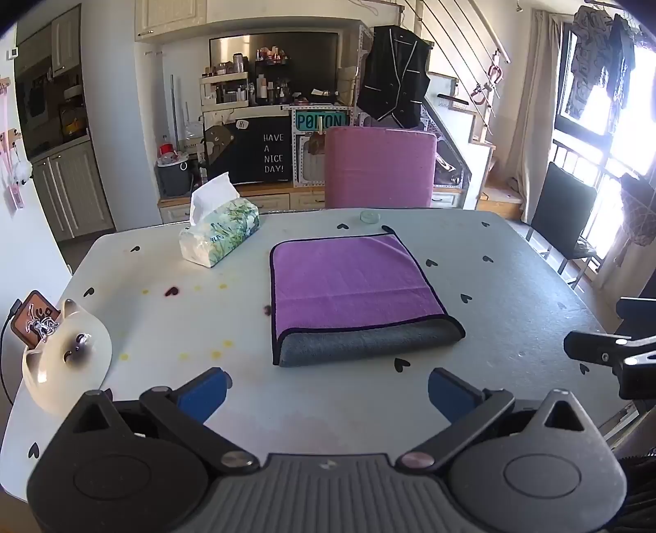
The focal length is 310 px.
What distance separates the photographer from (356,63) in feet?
4.935

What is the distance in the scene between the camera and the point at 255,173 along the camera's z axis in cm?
201.3

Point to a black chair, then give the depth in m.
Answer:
(565,209), 1.311 m

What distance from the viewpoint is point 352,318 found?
49.0cm

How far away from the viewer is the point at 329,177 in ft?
6.016

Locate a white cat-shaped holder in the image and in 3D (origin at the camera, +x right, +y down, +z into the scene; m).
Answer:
(69, 356), at (-0.353, 0.080, 0.303)

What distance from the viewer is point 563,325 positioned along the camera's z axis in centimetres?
49.0

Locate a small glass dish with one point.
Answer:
[370,217]

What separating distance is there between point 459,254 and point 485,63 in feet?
6.689

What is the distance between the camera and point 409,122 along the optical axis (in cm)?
177.3

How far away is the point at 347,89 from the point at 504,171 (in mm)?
1933

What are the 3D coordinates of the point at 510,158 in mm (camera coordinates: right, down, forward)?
(1895, -1439, 2495)

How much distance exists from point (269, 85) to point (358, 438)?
2.070 meters

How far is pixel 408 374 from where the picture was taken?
0.418m

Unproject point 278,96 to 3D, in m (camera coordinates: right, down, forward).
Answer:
(-0.317, -1.341, 1.689)

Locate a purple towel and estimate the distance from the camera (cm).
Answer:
(352, 282), 55.6 cm

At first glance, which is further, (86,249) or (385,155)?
(86,249)

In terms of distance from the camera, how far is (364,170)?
1793mm

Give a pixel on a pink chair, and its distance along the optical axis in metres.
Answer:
(379, 168), 1.801 metres

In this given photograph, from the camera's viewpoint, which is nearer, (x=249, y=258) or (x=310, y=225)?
(x=249, y=258)

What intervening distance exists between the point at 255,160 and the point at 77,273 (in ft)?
5.452

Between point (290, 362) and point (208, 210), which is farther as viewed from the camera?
point (208, 210)

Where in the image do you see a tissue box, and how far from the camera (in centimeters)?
(221, 233), 56.9 centimeters
